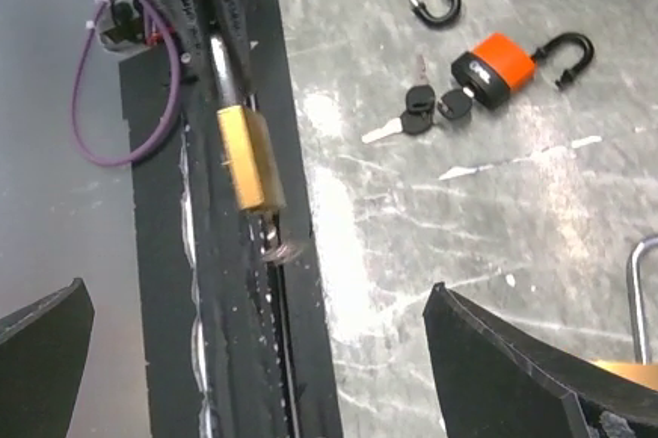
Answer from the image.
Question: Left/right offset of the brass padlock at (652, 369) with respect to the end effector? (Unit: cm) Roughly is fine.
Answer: 23 right

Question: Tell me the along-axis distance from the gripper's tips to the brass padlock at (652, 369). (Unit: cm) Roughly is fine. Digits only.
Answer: 8

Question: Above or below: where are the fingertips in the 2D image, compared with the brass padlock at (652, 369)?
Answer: above

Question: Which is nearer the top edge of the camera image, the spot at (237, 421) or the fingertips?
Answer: the fingertips

